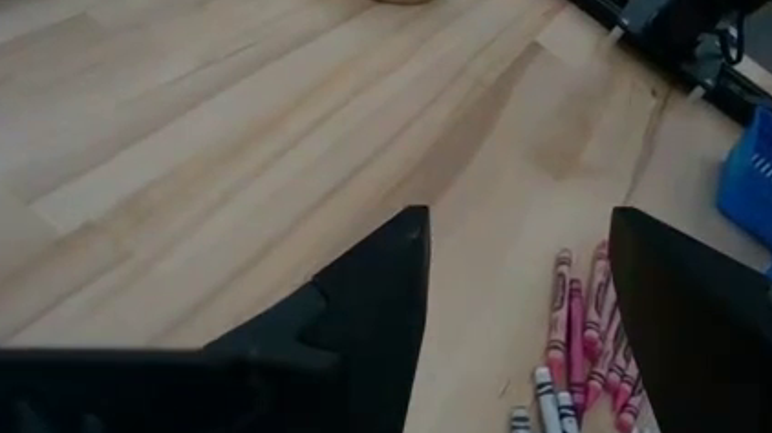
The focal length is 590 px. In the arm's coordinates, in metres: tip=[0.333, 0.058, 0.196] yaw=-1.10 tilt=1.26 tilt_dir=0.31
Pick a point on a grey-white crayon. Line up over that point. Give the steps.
Grey-white crayon: at (549, 413)
Spot straight below the gripper: below the image
Gap right in the image: about 0.128 m
Gap up in the image: about 0.070 m
Image right, in the arm's axes = (cos(yaw), sin(yaw)) = (cos(-1.10), sin(-1.10)) = (0.454, -0.891)
Image up, in the arm's axes = (-sin(yaw), cos(yaw)) = (0.891, 0.454)
Move = gap right * image right + gap up * image up = 0.128 * (0.454, -0.891) + 0.070 * (0.891, 0.454) = (0.120, -0.082) m
Goal = tip + move = (0.333, 0.058) + (0.120, -0.082) = (0.453, -0.024) m
Length of the move = sqrt(0.120^2 + (-0.082)^2) = 0.145 m
Lined up before the move (within 0.02 m)? 0.145 >= 0.02, so no
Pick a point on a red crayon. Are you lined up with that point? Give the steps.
Red crayon: at (558, 326)
Spot straight below the gripper: below the image
Gap right in the image: about 0.138 m
Gap up in the image: about 0.123 m
Image right, in the arm's axes = (cos(yaw), sin(yaw)) = (cos(-1.10), sin(-1.10)) = (0.454, -0.891)
Image up, in the arm's axes = (-sin(yaw), cos(yaw)) = (0.891, 0.454)
Move = gap right * image right + gap up * image up = 0.138 * (0.454, -0.891) + 0.123 * (0.891, 0.454) = (0.172, -0.067) m
Goal = tip + move = (0.333, 0.058) + (0.172, -0.067) = (0.505, -0.009) m
Length of the move = sqrt(0.172^2 + (-0.067)^2) = 0.185 m
Lined up (within 0.02 m)? 0.185 >= 0.02, so no
